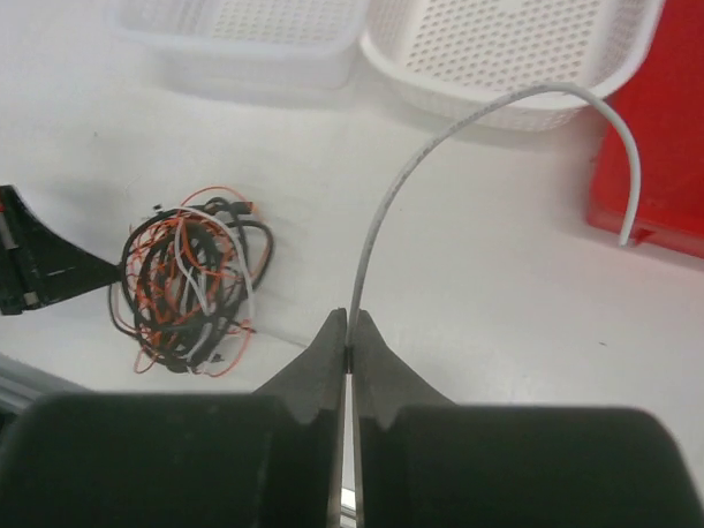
more distant of the surface at column 431, row 225 / the surface at column 231, row 83	The surface at column 231, row 83
lens-to-surface at column 387, row 13 distance	44.6 cm
camera-to-surface at column 494, row 160 distance	43.9 cm
less depth (the surface at column 583, row 377 vs the surface at column 118, row 231)	The surface at column 583, row 377
